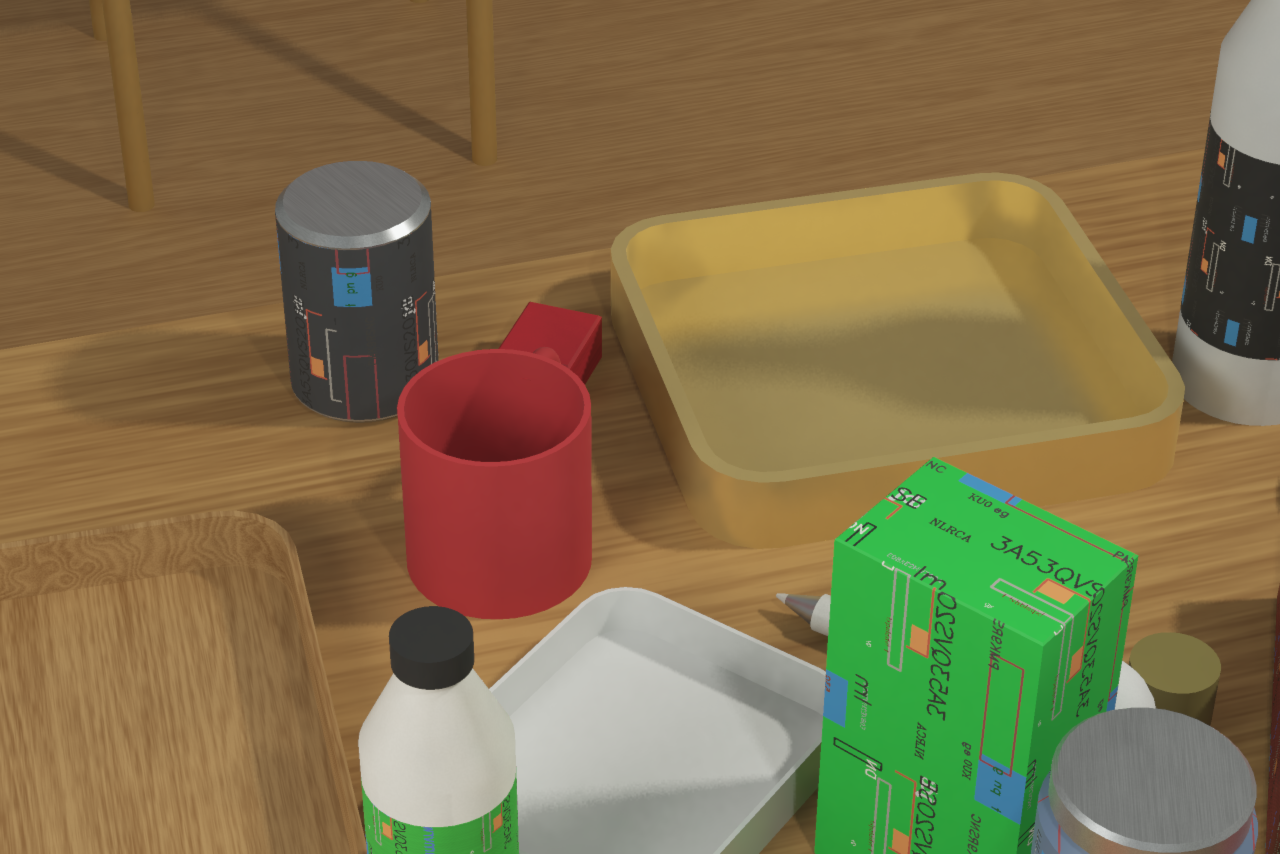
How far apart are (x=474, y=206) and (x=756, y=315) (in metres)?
1.581

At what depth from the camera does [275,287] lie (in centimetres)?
283.8

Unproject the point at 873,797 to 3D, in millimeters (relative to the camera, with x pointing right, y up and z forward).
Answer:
(92, -145, 1071)

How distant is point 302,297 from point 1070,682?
0.463 meters

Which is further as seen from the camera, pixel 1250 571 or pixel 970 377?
pixel 970 377

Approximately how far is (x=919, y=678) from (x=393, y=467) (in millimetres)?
377

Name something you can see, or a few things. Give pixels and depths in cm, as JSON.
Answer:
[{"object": "cylinder", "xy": [1178, 673], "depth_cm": 115.8}, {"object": "mug", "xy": [497, 510], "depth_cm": 118.8}]

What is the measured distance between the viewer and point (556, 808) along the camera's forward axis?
113.0 cm

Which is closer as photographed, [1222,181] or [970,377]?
[1222,181]

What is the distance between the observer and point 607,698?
1183 mm

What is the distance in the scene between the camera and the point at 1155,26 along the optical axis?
10.761ft

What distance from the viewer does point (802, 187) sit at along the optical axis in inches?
117.89

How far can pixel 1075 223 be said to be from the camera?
1.413 m

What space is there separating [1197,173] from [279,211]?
536mm

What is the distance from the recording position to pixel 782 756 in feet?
3.790

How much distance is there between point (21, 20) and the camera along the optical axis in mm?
3277

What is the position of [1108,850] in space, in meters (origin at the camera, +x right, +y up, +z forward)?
(0.159, -0.144, 0.924)

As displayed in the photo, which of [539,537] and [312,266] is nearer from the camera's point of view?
[539,537]
